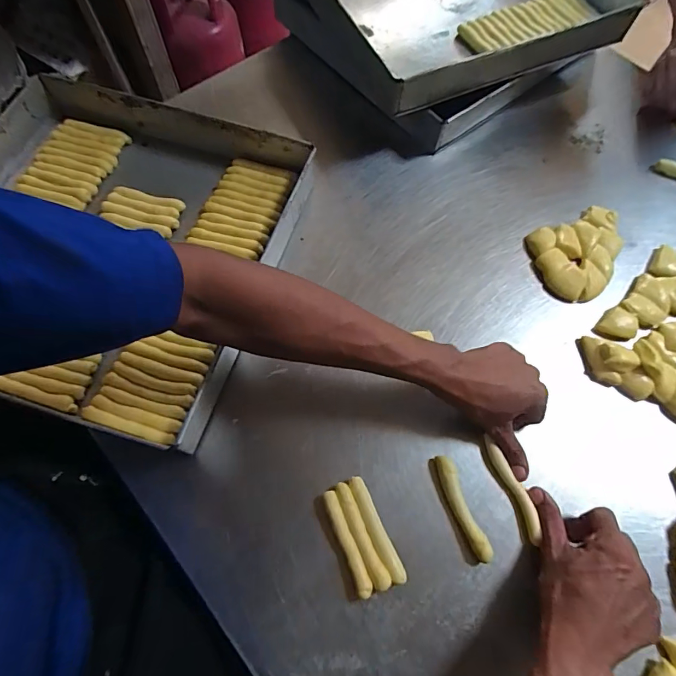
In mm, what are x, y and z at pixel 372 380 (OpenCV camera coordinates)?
(41, 50, 496)

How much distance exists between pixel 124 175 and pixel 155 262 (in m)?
0.39

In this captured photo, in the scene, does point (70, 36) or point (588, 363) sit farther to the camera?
point (70, 36)

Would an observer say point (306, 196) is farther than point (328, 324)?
Yes

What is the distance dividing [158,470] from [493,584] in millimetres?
355

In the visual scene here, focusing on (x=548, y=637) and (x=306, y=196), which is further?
(x=306, y=196)

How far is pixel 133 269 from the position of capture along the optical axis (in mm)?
289

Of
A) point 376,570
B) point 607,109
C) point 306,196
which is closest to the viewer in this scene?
point 376,570

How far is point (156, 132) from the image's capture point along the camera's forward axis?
2.027ft

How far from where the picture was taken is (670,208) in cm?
59.9

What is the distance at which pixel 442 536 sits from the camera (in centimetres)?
42.7

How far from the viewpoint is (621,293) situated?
534 millimetres

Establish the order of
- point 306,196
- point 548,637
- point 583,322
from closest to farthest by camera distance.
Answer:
point 548,637 → point 583,322 → point 306,196

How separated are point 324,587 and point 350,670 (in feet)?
0.23

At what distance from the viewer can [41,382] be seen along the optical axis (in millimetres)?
456

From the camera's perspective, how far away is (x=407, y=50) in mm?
662

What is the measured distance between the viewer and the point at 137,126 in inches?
24.35

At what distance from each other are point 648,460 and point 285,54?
0.79 meters

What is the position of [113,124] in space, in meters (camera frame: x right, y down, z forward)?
(-0.331, -0.314, 0.625)

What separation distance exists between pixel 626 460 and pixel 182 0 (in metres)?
1.78

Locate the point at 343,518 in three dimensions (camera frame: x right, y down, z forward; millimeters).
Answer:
(6, 177, 415)

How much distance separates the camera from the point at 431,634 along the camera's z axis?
393mm

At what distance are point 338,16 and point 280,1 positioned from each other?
0.17 m
